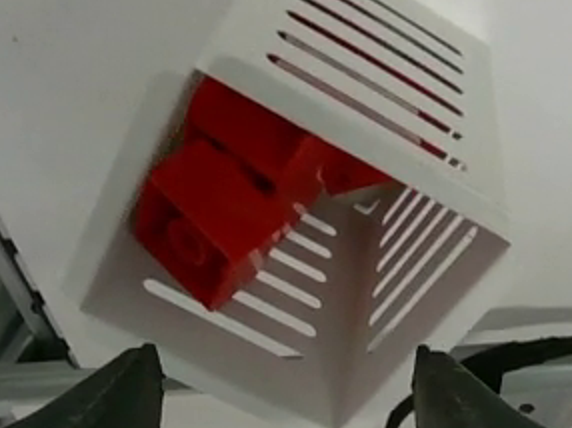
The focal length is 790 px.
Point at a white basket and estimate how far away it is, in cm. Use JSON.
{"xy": [319, 41], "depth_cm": 18.2}
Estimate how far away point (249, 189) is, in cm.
19.7
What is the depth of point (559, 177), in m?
0.269
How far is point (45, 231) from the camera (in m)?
0.314
